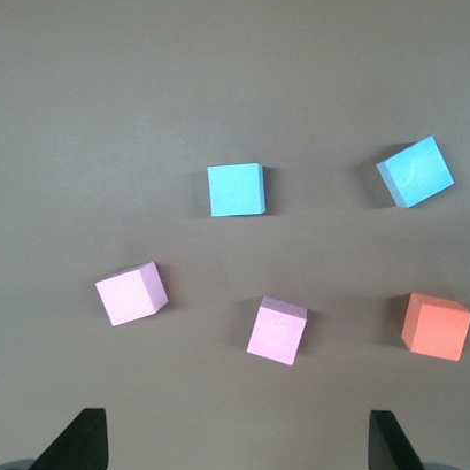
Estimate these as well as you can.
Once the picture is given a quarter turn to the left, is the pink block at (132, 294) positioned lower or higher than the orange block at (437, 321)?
Lower
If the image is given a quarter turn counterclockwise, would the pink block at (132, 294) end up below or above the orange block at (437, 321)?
Below
